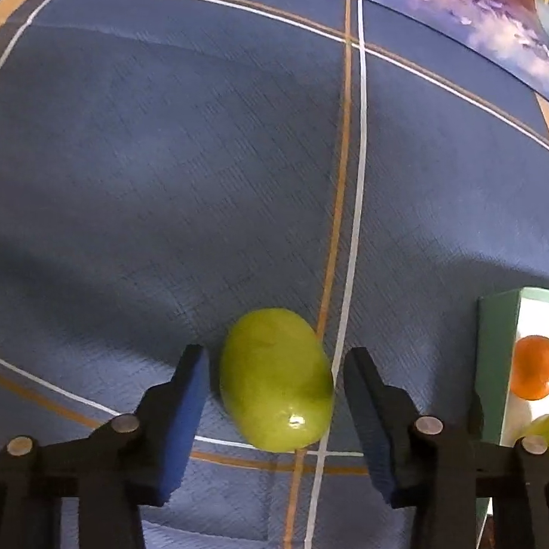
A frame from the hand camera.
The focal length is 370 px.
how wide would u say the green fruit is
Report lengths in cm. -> Edge to edge, the green fruit spans 3.8 centimeters.
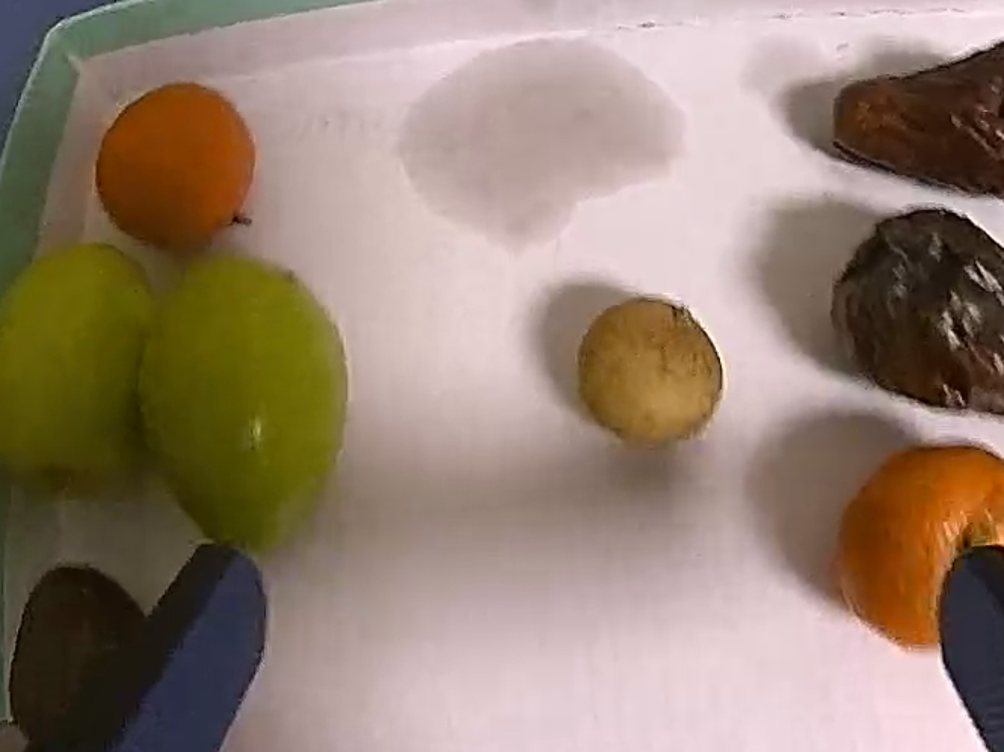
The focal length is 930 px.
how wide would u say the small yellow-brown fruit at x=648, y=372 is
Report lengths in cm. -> Edge to edge, the small yellow-brown fruit at x=648, y=372 spans 2.5 centimeters.
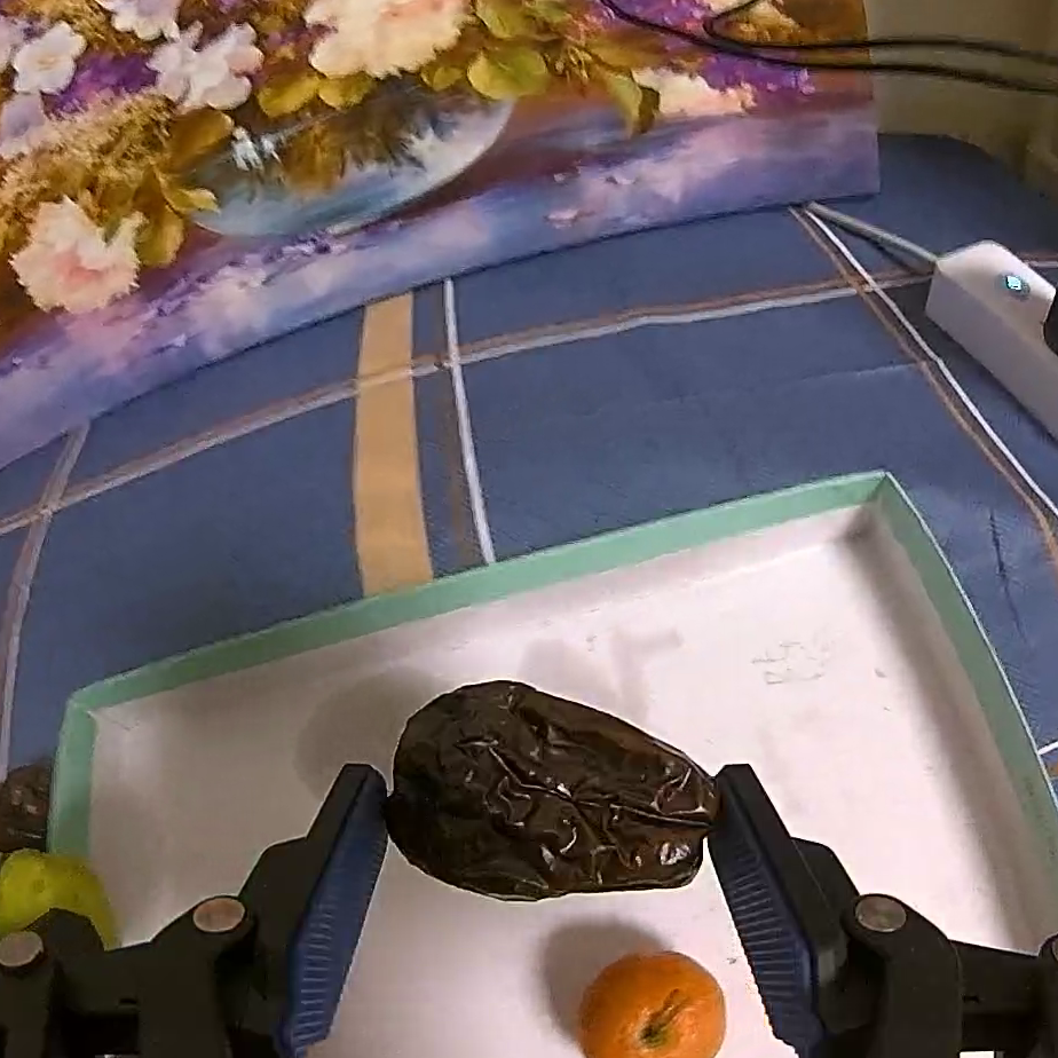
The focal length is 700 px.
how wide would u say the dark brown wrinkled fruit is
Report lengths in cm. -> Edge to edge, the dark brown wrinkled fruit spans 3.1 centimeters.
